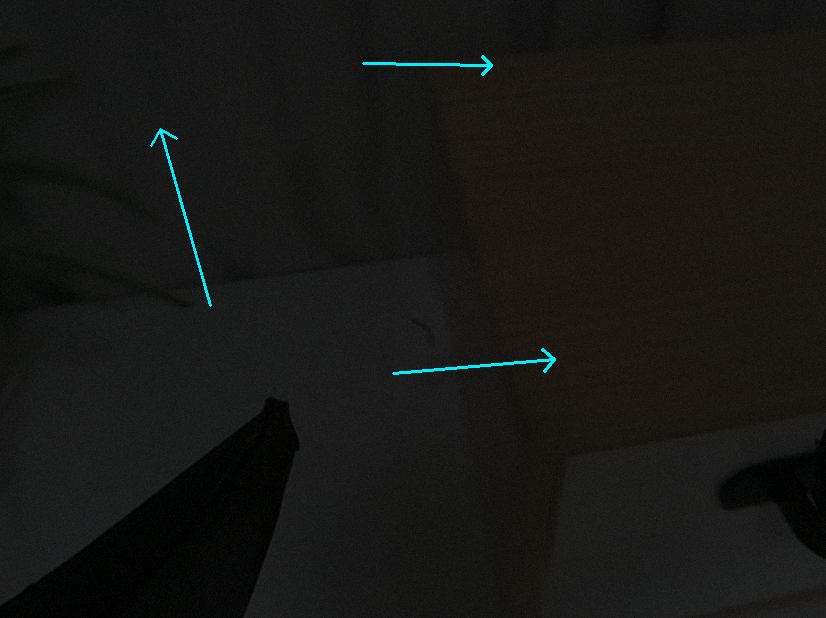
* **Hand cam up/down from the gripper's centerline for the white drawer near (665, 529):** down
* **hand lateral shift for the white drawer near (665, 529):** 6 centimeters right
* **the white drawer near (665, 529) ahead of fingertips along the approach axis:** 9 centimeters
